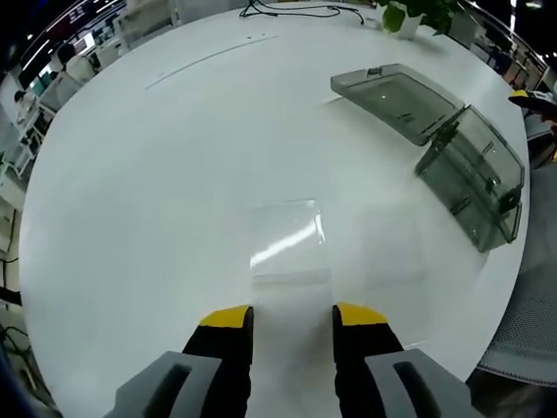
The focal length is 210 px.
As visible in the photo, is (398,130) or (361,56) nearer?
(398,130)

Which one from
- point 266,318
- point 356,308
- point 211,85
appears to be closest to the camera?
point 356,308

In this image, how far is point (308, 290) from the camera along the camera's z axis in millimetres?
126

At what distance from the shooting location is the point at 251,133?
0.614ft

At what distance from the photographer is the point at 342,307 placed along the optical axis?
0.095 meters

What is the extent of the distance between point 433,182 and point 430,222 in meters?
0.038

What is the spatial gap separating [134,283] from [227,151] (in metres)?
0.140

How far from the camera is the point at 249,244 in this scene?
14.1 cm

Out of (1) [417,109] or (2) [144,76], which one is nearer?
(1) [417,109]

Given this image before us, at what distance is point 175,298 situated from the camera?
0.411ft

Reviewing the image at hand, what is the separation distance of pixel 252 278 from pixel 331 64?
0.313m

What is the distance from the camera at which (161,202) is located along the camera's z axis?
160 millimetres

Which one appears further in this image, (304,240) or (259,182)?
(259,182)

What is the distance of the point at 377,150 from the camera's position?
174 millimetres

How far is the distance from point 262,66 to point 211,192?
0.728 ft

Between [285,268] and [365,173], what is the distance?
103 millimetres

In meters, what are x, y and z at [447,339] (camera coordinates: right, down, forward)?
(0.132, 0.103, 0.096)

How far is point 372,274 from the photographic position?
0.127 m

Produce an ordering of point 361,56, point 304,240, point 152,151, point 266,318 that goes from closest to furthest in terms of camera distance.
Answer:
point 266,318 < point 304,240 < point 152,151 < point 361,56

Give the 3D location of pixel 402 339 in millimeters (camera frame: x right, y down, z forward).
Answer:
(86, 92, 104)

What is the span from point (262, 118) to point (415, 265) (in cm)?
19.3

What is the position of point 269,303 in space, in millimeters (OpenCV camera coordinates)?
(-7, 61, 123)

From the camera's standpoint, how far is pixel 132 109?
23.8cm
